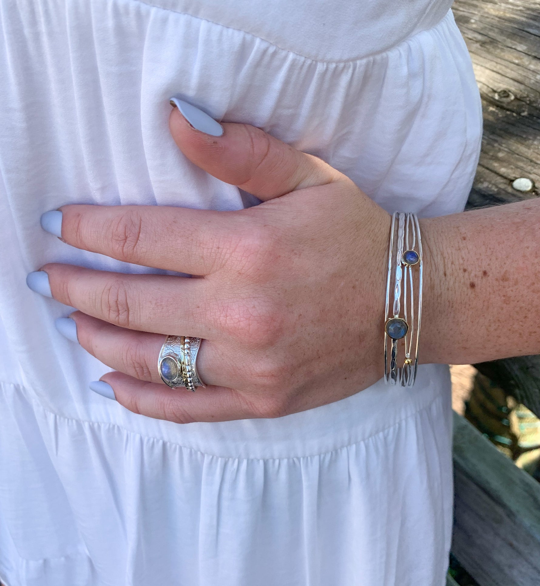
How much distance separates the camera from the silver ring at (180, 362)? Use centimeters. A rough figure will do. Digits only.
29

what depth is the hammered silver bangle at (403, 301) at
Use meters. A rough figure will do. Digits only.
0.29

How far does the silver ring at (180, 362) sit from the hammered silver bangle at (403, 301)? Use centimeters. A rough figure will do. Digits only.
8

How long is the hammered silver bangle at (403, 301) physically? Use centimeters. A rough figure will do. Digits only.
6

